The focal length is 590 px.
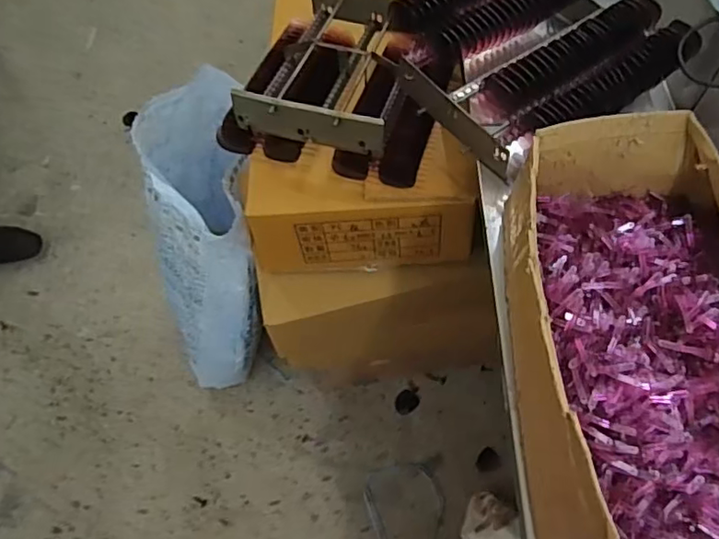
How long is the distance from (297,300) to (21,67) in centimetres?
140.6

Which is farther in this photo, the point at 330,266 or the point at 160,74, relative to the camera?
the point at 160,74

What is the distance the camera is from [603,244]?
61.0 cm

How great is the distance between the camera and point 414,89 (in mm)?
770

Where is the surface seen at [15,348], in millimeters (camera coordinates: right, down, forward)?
(-748, 168, 1463)

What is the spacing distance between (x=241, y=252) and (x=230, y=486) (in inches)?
23.16

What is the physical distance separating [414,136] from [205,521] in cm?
91.3

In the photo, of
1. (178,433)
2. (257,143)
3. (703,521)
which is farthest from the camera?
(178,433)

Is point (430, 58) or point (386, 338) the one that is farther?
point (386, 338)

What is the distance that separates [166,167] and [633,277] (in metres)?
0.918

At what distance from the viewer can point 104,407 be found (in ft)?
4.549

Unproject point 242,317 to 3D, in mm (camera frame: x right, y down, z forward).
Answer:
(-202, 84, 1117)

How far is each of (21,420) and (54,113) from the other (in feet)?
2.795

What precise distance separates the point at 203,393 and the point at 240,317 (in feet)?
1.193

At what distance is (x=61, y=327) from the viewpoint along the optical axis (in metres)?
1.471

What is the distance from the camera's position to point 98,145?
5.616 feet

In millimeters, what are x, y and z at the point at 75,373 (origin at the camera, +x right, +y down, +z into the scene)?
(-610, 224, 1432)

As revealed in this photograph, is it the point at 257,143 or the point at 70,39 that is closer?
the point at 257,143

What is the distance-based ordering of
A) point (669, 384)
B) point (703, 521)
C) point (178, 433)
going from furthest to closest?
1. point (178, 433)
2. point (669, 384)
3. point (703, 521)

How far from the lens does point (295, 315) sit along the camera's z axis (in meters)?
0.962

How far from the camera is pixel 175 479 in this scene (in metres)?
1.326

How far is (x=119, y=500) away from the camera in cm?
131.5

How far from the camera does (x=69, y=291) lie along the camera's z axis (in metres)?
1.516
